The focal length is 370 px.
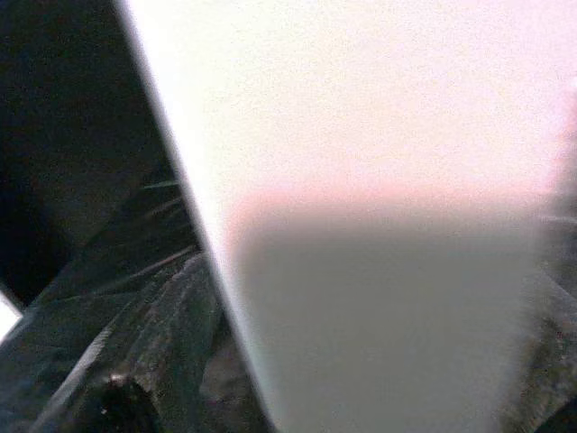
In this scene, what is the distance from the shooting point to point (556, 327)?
0.061 meters

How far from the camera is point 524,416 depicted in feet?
0.207

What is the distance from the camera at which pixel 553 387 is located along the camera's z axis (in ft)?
0.193

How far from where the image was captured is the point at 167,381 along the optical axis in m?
0.068

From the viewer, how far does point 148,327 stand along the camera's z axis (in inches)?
2.54

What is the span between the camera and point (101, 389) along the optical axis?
0.186 ft

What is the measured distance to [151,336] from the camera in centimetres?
6.4

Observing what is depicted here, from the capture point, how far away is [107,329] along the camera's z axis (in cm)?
6.7
